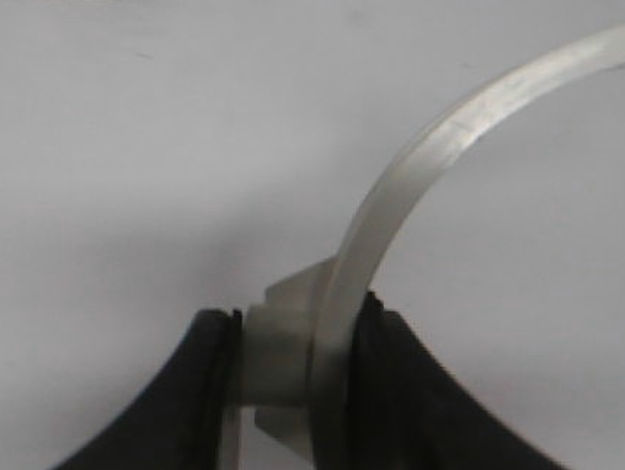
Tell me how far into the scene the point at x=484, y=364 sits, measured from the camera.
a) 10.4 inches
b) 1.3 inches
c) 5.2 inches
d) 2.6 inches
a
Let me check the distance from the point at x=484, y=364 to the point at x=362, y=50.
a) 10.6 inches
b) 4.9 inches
b
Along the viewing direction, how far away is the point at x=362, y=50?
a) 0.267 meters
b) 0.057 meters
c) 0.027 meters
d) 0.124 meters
a
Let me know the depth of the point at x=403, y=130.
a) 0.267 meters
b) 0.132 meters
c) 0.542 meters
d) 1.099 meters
a
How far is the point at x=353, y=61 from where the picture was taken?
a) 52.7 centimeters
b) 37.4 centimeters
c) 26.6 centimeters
c
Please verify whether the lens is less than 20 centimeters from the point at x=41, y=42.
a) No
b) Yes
a
